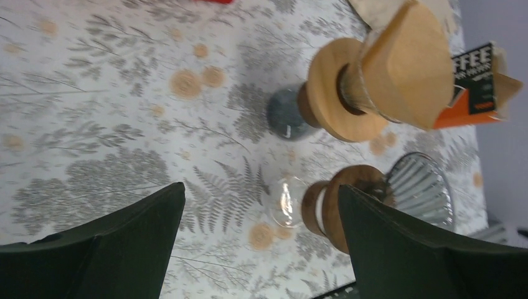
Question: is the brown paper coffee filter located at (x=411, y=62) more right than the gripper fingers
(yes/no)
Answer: yes

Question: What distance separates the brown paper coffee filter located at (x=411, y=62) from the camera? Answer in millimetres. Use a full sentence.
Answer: The distance from the camera to the brown paper coffee filter located at (x=411, y=62) is 221 mm.

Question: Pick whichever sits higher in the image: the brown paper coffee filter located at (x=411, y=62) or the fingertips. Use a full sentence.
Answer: The brown paper coffee filter located at (x=411, y=62) is higher in the image.

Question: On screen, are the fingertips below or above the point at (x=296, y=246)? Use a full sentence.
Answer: In the image, the fingertips are above the point at (x=296, y=246).

